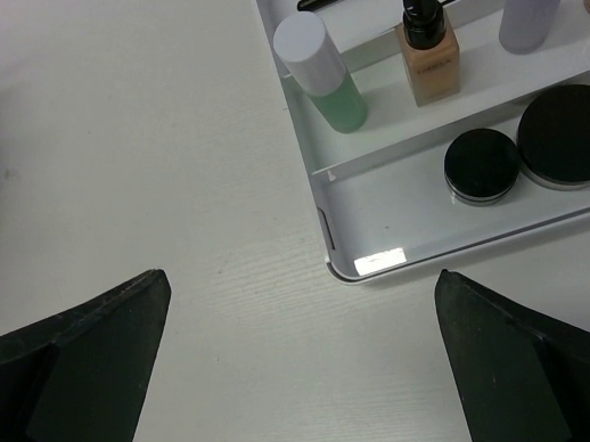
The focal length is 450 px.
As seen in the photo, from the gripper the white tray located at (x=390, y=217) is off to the right.
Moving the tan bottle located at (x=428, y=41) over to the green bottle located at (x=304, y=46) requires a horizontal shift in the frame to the left.
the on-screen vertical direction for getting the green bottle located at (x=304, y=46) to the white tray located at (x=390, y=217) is down
